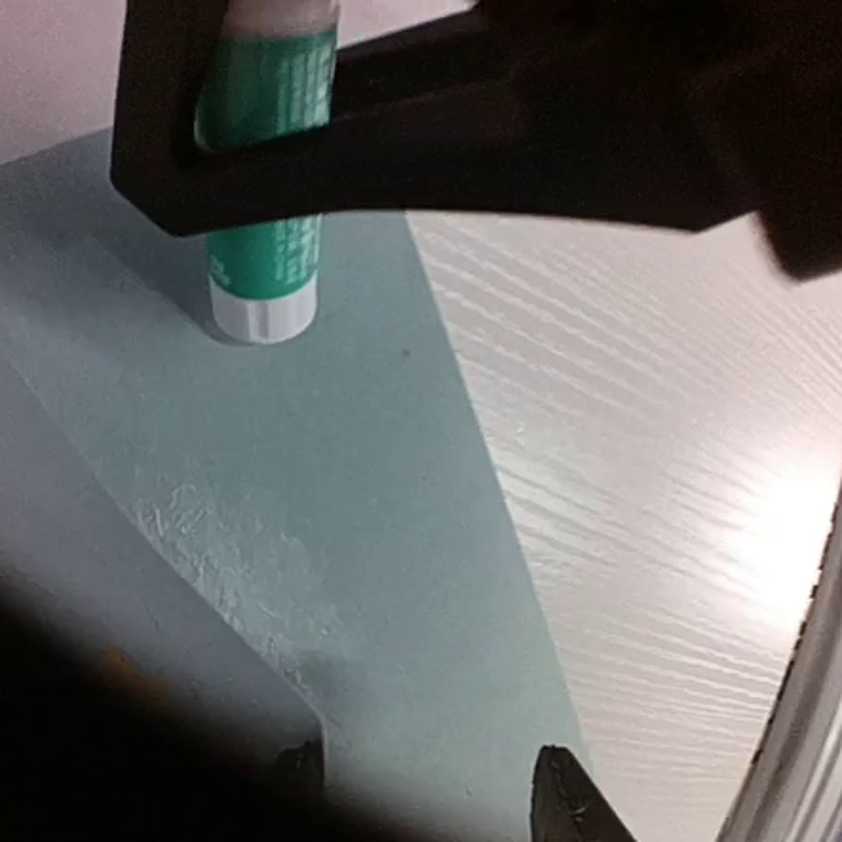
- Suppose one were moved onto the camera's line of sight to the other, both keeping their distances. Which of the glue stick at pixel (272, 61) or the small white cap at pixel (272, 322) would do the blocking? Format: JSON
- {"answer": "the glue stick"}
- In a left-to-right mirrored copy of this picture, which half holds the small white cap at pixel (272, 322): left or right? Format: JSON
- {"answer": "right"}
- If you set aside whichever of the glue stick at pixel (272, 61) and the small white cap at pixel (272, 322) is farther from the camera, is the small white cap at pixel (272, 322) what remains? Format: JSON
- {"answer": "no"}
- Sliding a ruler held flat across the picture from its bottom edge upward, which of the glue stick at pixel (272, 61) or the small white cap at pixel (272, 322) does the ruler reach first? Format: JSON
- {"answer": "the small white cap"}
